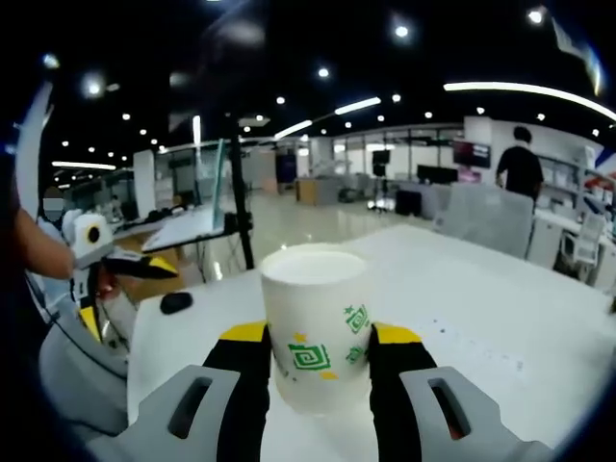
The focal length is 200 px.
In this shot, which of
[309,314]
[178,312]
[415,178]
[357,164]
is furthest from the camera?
[357,164]

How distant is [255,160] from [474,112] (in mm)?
6254

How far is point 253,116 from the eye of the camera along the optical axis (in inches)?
182.71

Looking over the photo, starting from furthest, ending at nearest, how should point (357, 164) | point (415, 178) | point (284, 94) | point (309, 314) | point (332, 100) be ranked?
point (357, 164)
point (415, 178)
point (332, 100)
point (284, 94)
point (309, 314)

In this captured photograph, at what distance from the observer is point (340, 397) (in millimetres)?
83

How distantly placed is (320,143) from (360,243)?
219.40 inches

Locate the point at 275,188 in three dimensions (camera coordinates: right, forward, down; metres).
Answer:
(-1.311, 6.102, -1.413)

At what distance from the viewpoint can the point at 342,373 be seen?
8.2 centimetres

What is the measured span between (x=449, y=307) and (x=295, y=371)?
0.447m

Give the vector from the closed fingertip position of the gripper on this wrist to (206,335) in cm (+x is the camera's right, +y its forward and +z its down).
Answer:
(-23.9, 20.6, 15.2)

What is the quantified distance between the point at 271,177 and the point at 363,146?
2.921 meters

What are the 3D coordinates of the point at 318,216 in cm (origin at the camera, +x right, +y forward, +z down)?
(-0.3, 458.5, -40.1)

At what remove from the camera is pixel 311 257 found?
0.095m

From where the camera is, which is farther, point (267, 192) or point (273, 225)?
point (267, 192)

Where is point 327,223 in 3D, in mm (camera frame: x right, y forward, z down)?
(186, 3995, -198)

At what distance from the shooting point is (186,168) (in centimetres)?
544.4

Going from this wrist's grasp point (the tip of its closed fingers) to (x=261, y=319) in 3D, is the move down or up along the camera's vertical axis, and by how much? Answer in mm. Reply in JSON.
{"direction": "down", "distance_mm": 127}

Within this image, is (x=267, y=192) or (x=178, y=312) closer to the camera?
(x=178, y=312)

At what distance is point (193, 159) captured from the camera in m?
5.436

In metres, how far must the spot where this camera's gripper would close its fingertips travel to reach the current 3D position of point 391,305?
0.350

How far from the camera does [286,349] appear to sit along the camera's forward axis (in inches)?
3.23

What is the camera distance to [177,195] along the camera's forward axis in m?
5.570

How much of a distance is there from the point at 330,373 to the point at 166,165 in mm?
7510

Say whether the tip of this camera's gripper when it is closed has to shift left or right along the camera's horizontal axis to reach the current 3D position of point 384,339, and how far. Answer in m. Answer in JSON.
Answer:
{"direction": "right", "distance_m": 0.020}

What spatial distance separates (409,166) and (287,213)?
3.769m

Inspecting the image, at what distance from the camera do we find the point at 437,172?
416.3 centimetres

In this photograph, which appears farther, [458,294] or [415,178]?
[415,178]
